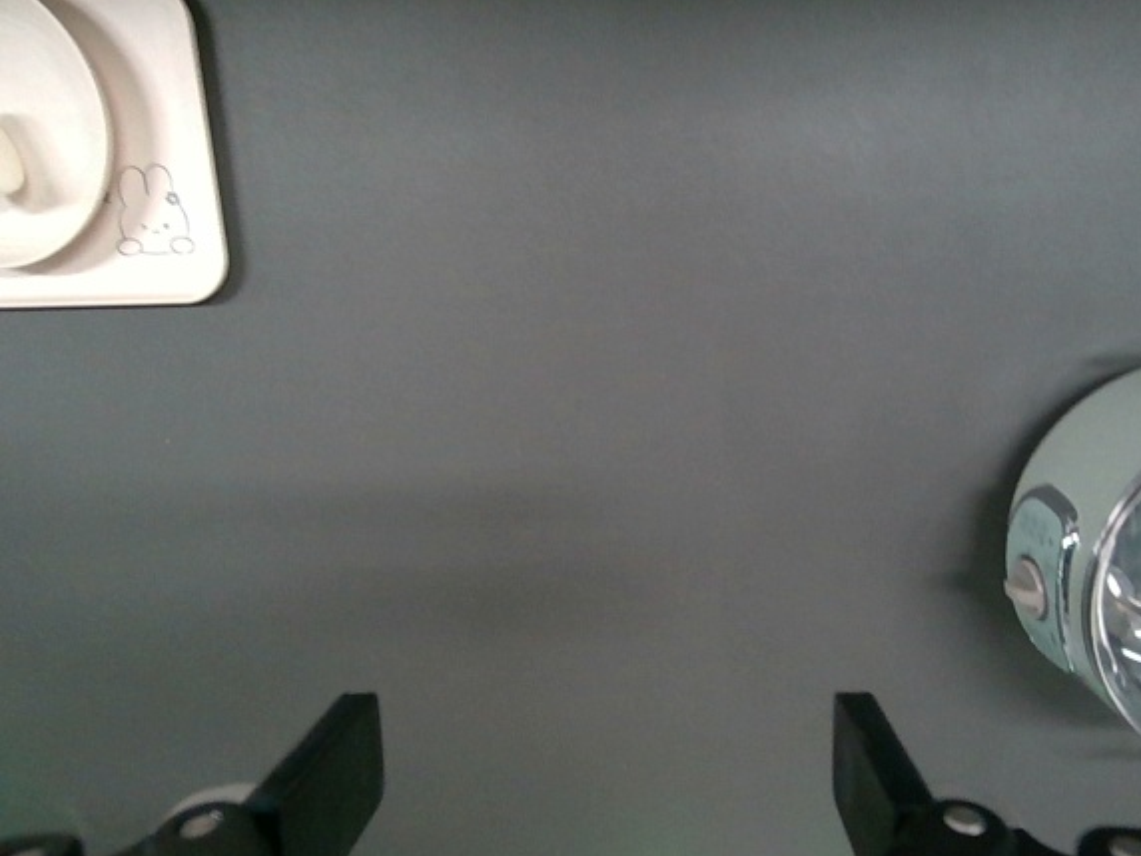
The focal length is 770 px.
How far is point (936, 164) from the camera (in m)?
0.520
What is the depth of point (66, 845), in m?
0.103
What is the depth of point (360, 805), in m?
0.142
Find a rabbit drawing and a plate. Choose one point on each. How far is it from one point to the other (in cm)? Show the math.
Rabbit drawing: at (150, 206), depth ≈ 56.2 cm
Plate: at (50, 106), depth ≈ 55.1 cm
Difference across the image ≈ 9.4 cm
Depth difference = 56.2 − 55.1 = 1.1 cm
Straight-line distance = √(difference across the image² + depth difference²) = √(9.4² + 1.1²) = 9.5 cm
